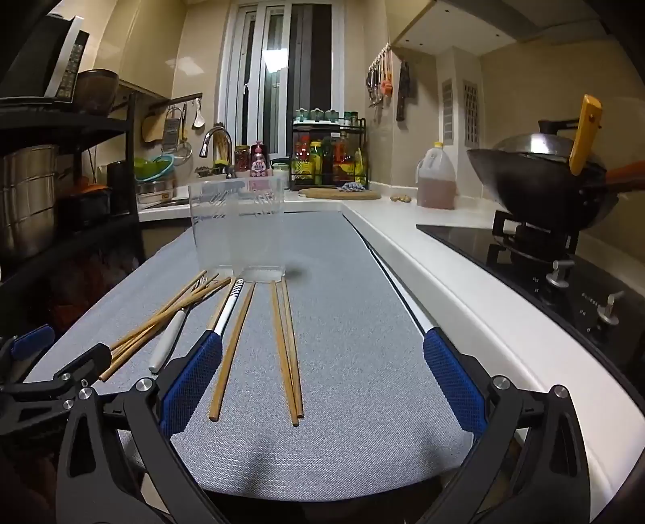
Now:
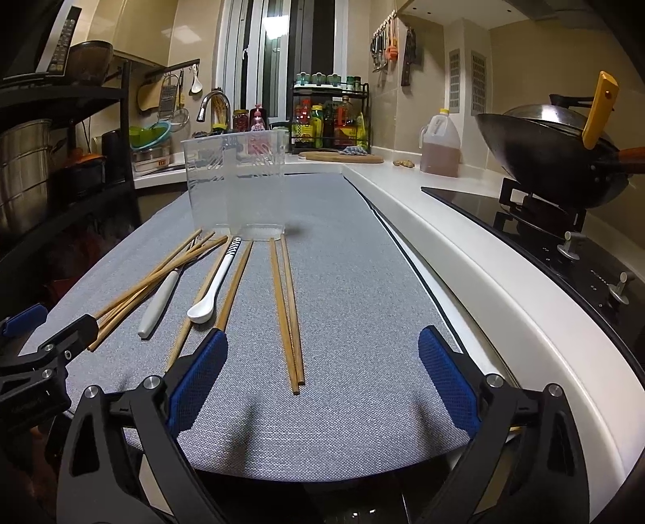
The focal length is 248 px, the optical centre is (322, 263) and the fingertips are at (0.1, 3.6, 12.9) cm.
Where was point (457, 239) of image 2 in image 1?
[448, 279]
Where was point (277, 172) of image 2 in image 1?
[277, 210]
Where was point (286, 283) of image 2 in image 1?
[286, 324]
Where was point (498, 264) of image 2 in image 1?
[486, 303]
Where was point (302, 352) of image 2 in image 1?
[301, 388]
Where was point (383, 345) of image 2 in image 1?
[376, 381]
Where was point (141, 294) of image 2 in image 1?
[150, 331]
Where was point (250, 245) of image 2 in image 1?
[253, 287]
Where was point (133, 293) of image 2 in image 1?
[142, 330]
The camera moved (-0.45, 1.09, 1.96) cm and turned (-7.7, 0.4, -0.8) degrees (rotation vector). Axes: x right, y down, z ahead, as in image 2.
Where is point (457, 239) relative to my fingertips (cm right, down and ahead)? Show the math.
In image 1: (448, 279)
Lens distortion: too large to triangulate
Depth by eye ≈ 23.4 cm
Right of the camera ≈ 14.4 cm
Down from the camera ≈ -2.6 cm
Offset = (right, down, depth) - fingertips = (14.4, -2.6, 23.4) - (0.1, 3.6, 12.9) = (14.3, -6.2, 10.5) cm
Would the fingertips close on that exact spot? no
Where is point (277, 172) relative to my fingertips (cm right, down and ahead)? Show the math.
In image 1: (277, 210)
Lens distortion: too large to triangulate
Depth by eye ≈ 30.7 cm
Right of the camera ≈ -5.9 cm
Down from the camera ≈ -12.0 cm
Offset = (right, down, depth) - fingertips = (-5.9, -12.0, 30.7) - (0.1, 3.6, 12.9) = (-6.0, -15.6, 17.8) cm
Would the fingertips close on that exact spot? no
